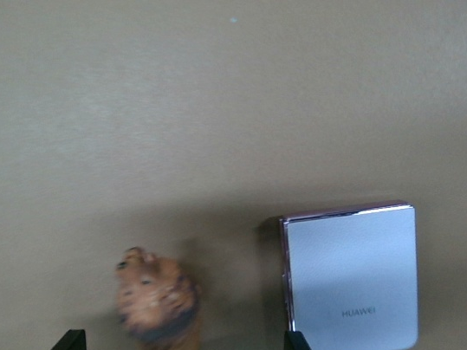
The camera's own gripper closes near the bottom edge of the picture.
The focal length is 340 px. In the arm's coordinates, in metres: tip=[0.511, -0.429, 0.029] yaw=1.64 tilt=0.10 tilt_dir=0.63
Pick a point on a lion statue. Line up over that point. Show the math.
Lion statue: at (159, 321)
Spot straight below the gripper: (186, 338)
Offset right in the image ≈ -0.009 m
Offset up in the image ≈ 0.026 m
Image right, in the arm's axes = (cos(yaw), sin(yaw)) = (cos(1.64), sin(1.64)) = (-0.069, 0.998)
Image up, in the arm's axes = (-sin(yaw), cos(yaw)) = (-0.998, -0.069)
Move = offset right · image right + offset up · image up = -0.009 · (-0.069, 0.998) + 0.026 · (-0.998, -0.069) = (-0.025, -0.011) m
Goal = tip + move = (0.511, -0.429) + (-0.025, -0.011) = (0.486, -0.440) m
Distance to move = √((-0.025)² + (-0.011)²) = 0.027 m
Lined up before the move (within 0.02 m)? 0.027 ≥ 0.02, so no
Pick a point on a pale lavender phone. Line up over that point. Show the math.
Pale lavender phone: at (352, 281)
Spot straight below the gripper: (186, 338)
Offset right in the image ≈ 0.093 m
Offset up in the image ≈ 0.018 m
Image right, in the arm's axes = (cos(yaw), sin(yaw)) = (cos(1.64), sin(1.64)) = (-0.069, 0.998)
Image up, in the arm's axes = (-sin(yaw), cos(yaw)) = (-0.998, -0.069)
Move = offset right · image right + offset up · image up = 0.093 · (-0.069, 0.998) + 0.018 · (-0.998, -0.069) = (-0.024, 0.092) m
Goal = tip + move = (0.511, -0.429) + (-0.024, 0.092) = (0.487, -0.337) m
Distance to move = √((-0.024)² + 0.092²) = 0.095 m
Lined up before the move (within 0.02 m)? 0.095 ≥ 0.02, so no
